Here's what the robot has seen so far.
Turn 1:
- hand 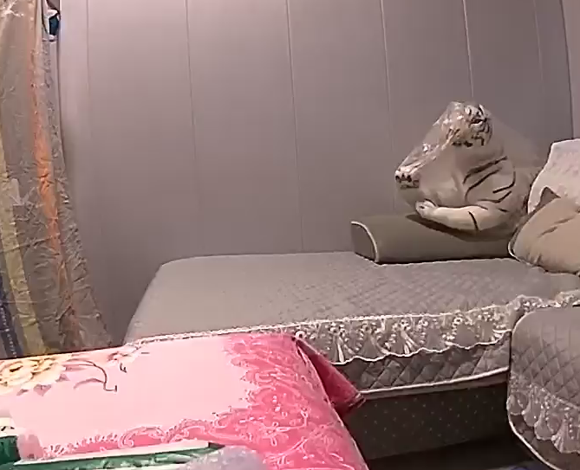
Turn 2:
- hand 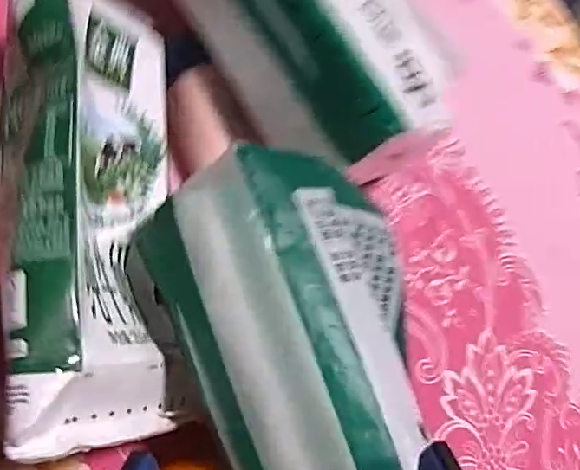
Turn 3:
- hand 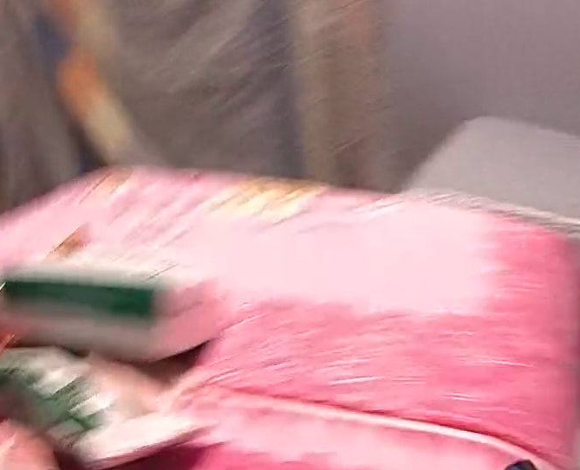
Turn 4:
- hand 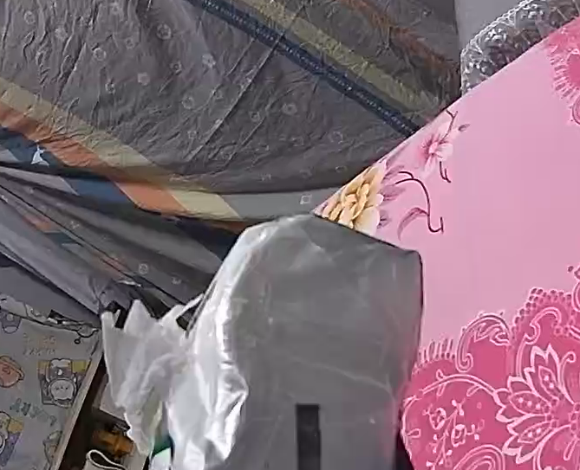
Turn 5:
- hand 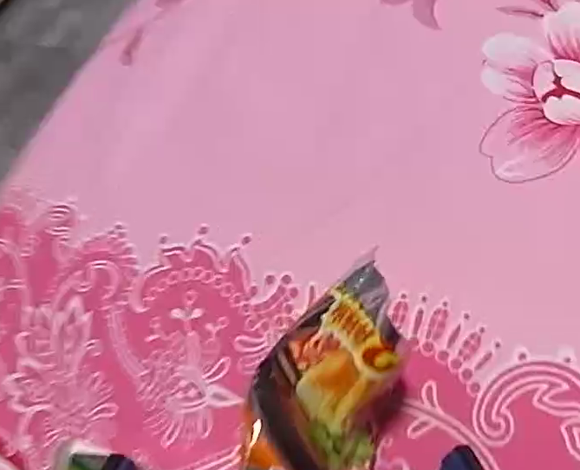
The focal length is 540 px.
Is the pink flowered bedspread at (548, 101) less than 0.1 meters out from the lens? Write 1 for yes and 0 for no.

0

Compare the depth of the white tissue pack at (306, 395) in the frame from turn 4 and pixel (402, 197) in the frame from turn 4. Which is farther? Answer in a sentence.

Pixel (402, 197) in the frame from turn 4 is deeper.

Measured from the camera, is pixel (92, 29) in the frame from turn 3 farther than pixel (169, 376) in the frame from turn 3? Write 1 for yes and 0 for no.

1

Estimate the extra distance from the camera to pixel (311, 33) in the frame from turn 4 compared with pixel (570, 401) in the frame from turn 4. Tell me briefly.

Looks like 1.14 meters.

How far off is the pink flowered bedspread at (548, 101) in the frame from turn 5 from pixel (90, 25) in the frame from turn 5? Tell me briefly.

Somewhere around 1.51 meters.

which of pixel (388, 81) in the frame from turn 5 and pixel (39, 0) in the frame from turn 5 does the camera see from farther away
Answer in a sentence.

It would be pixel (39, 0) in the frame from turn 5.

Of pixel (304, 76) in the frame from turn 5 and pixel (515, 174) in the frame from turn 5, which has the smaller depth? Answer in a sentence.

Pixel (515, 174) in the frame from turn 5 sits closer.

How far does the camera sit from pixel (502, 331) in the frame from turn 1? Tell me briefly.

Roughly 1.23 meters.

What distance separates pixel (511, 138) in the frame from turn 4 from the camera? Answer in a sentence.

It's roughly 0.41 meters from the lens.

